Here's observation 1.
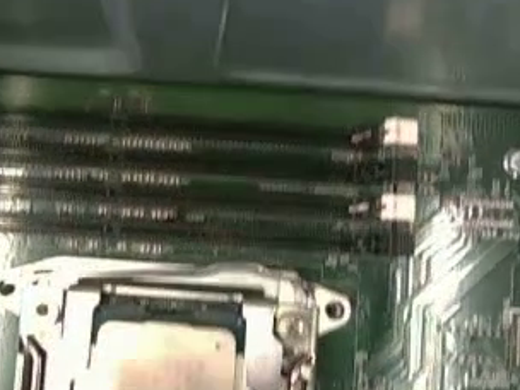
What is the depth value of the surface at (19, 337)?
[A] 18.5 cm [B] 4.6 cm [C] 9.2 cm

A

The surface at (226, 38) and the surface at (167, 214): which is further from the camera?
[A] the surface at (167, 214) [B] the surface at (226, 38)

A

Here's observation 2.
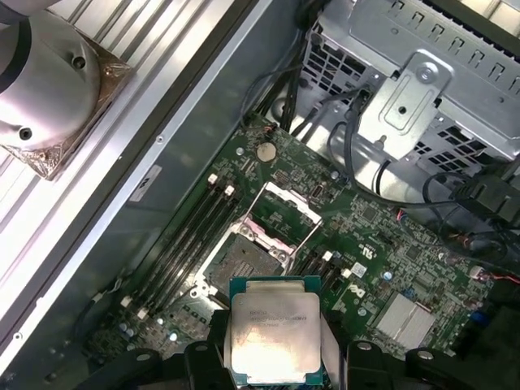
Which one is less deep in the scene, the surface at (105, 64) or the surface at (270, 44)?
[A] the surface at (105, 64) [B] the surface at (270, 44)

B

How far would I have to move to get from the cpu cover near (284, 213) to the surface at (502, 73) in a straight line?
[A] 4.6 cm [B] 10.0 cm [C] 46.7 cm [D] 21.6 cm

D

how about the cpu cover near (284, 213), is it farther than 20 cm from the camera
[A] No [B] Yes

B

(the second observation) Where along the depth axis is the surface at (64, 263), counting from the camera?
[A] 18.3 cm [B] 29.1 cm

A

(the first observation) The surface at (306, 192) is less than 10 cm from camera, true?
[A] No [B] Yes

A

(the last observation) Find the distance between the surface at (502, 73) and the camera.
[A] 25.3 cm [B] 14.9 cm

A

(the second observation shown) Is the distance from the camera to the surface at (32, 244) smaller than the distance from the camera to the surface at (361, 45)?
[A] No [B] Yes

A

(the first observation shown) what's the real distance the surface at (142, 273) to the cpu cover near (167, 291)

0.9 cm

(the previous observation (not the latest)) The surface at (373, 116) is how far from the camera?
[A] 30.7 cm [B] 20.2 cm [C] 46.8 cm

B

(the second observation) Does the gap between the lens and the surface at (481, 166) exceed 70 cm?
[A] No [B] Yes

A

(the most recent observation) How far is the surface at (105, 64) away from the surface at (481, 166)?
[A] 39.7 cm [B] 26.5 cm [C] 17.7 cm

A

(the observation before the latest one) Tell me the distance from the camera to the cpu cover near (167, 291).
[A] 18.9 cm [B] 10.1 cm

A

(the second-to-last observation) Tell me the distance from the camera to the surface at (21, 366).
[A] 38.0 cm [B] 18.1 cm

B

